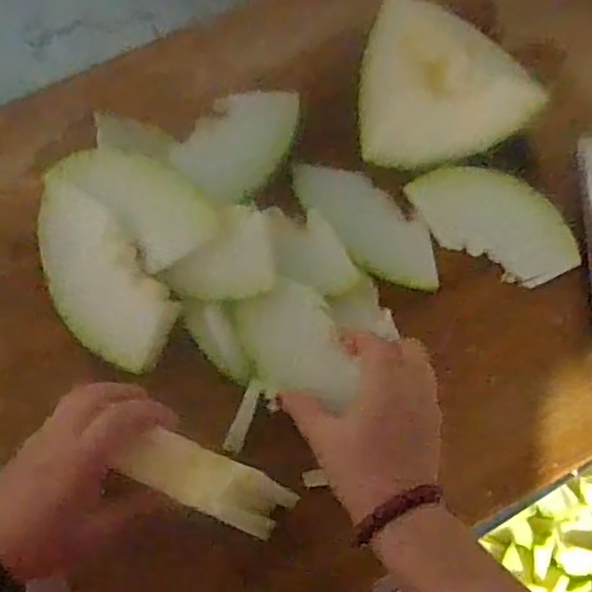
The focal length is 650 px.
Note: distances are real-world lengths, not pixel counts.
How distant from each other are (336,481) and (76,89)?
33.7cm

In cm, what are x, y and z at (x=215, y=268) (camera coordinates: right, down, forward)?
(-5.4, -1.6, 45.8)

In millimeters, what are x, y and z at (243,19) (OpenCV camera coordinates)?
(-36, -200, 529)

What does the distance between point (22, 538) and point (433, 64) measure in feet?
1.288

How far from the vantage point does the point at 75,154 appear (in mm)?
487

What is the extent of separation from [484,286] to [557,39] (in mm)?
211

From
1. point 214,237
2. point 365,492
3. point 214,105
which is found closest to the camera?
point 365,492

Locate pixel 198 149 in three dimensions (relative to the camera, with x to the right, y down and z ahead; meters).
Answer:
(-0.069, -0.102, 0.501)

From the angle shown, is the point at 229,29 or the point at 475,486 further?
the point at 229,29

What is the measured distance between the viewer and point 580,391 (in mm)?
480

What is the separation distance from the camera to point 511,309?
0.498 m

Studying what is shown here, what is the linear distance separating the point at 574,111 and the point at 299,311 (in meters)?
0.289

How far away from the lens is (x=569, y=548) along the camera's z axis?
688mm

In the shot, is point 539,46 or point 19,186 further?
point 539,46

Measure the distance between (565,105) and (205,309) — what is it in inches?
13.17

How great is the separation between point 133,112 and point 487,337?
310mm

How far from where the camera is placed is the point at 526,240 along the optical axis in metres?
0.500

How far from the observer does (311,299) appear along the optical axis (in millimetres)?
451

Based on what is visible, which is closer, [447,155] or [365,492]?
[365,492]

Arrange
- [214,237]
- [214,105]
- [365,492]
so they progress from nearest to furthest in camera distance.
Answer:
[365,492], [214,237], [214,105]

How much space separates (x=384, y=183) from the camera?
50.4cm

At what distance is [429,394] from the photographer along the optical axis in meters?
0.419

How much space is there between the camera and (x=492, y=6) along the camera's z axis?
552 millimetres
